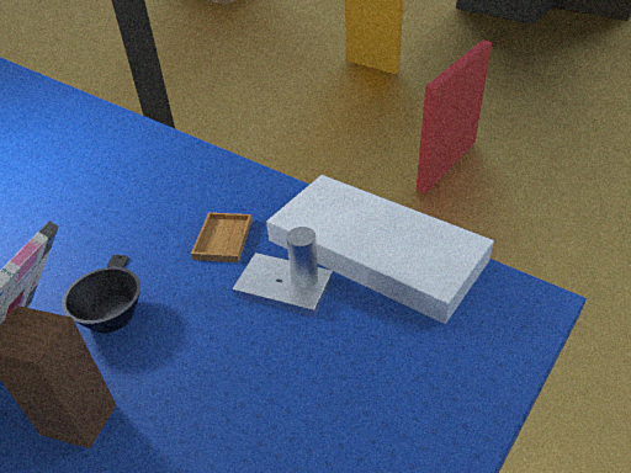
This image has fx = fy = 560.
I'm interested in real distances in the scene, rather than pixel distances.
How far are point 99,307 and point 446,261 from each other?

About 391 millimetres

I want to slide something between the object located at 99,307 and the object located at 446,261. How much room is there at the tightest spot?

About 165 millimetres

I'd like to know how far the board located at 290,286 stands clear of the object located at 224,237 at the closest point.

About 19 millimetres

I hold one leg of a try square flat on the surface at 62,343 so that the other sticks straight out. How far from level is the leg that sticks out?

About 1°

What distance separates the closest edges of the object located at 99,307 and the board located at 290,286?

About 99 millimetres

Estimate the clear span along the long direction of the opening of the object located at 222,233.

About 74 millimetres

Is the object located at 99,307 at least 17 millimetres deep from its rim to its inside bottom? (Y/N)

Y

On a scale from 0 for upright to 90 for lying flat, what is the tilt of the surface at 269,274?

About 89°

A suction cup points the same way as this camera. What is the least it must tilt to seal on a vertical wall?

About 41°

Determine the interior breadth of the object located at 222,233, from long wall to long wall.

About 52 millimetres

